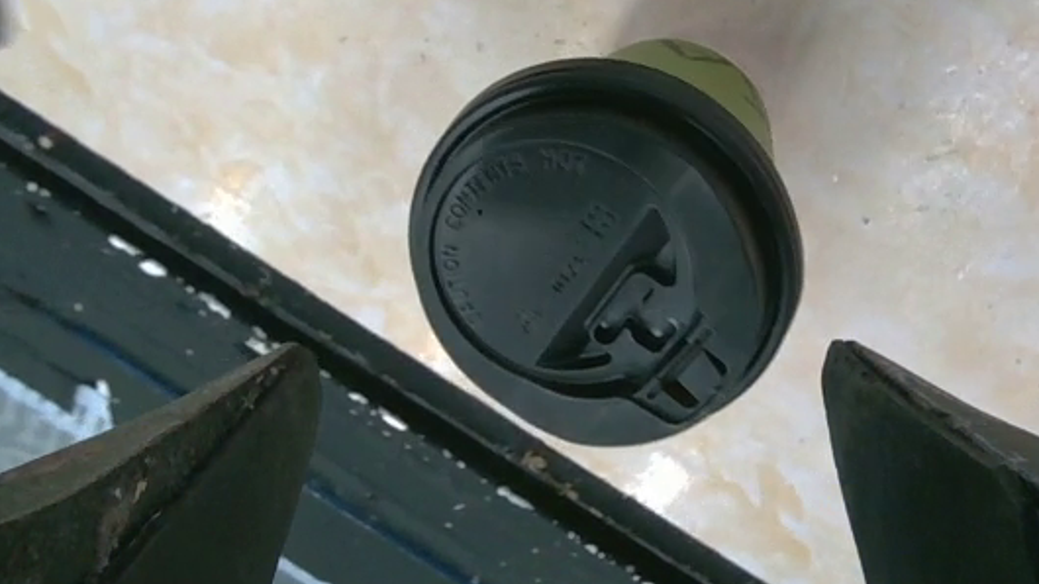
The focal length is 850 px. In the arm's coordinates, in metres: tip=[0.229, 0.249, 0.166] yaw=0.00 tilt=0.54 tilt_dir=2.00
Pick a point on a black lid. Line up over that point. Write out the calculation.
Black lid: pixel (606, 232)
Where the gripper would land: (614, 272)
Error right in the picture: about -0.002 m
Error up in the picture: about 0.010 m
Picture right, in the arm's axes = (cos(yaw), sin(yaw)) = (cos(0.00), sin(0.00)) = (1.000, 0.000)
Picture up, in the arm's axes = (-sin(yaw), cos(yaw)) = (0.000, 1.000)
Move = error right * picture right + error up * picture up = -0.002 * (1.000, 0.000) + 0.010 * (0.000, 1.000) = (-0.002, 0.010) m
Target = tip + move = (0.229, 0.249) + (-0.002, 0.010) = (0.227, 0.259) m
Length of the move = sqrt((-0.002)^2 + 0.010^2) = 0.010 m
Lined up before the move (within 0.02 m)? 0.010 < 0.02, so yes
